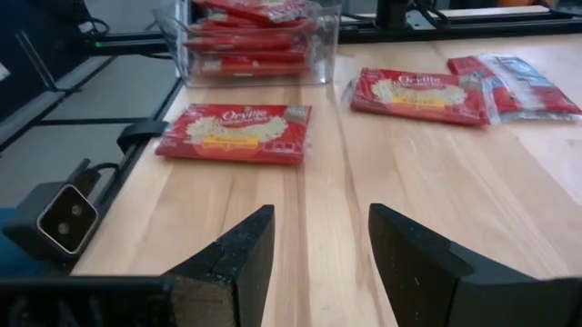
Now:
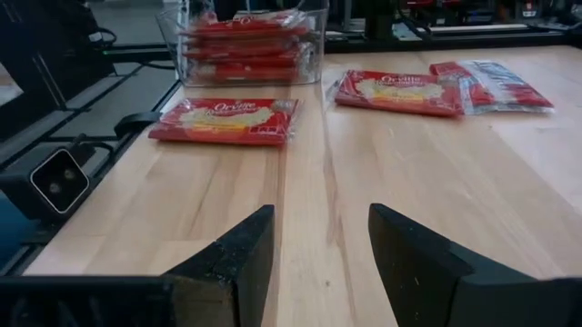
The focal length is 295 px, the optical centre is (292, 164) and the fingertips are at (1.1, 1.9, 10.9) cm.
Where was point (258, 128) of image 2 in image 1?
[273, 145]
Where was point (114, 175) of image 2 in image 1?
[122, 201]
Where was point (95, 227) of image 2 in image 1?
[110, 266]
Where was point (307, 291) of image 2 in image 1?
out of view
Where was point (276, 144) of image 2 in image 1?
[293, 163]
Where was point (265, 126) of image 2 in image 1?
[280, 142]
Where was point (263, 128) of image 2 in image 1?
[278, 145]
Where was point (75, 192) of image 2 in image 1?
[85, 228]
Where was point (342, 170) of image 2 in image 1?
[364, 191]
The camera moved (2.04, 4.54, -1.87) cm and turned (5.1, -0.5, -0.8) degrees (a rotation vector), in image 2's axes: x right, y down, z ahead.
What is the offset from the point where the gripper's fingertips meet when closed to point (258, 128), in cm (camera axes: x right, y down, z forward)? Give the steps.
In image 1: (273, 145)
Lens distortion: small
Corrected for the turn = (273, 145) rotated by (-5.1, 0.5, 0.8) degrees = (276, 171)
Disparity in y = 171 − 128 = 43 px
Pixels from centre = 171 − 164 = 7 px
Depth = (focal length × move down − pixels from centre × move ahead) / disparity = (295 × 4.54 − 7 × (-1.87)) / 43 = (1339.3 − (-13.09)) / 43 = 1352.39 / 43 = 31.5 cm
Right of the camera = (x − centre x) × depth / focal length = (258 − 292) × 31.5 / 295 = -3.6 cm
Down from the camera = (y − centre y) × depth / focal length = (128 − 164) × 31.5 / 295 = -3.8 cm
Offset = (right, down, depth) − fingertips = (-3.6, -3.8, 31.5) − (1.1, 1.9, 10.9) = (-4.7, -5.7, 20.6) cm
Between the fingers? no
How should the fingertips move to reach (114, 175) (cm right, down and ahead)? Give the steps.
In image 1: (122, 201)
Lens distortion: small
Corrected for the turn = (122, 201) rotated by (-5.1, 0.5, 0.8) degrees = (122, 225)
Disparity in y = 225 − 175 = 50 px
Pixels from centre = 225 − 164 = 61 px
Depth = (focal length × move down − pixels from centre × move ahead) / disparity = (295 × 4.54 − 61 × (-1.87)) / 50 = (1339.3 − (-114.07)) / 50 = 1453.37 / 50 = 29.1 cm
Right of the camera ≈ -17.8 cm
Down from the camera ≈ 1.1 cm
Offset = (right, down, depth) − fingertips = (-17.8, 1.1, 29.1) − (1.1, 1.9, 10.9) = (-18.9, -0.8, 18.2) cm
Between the fingers? no
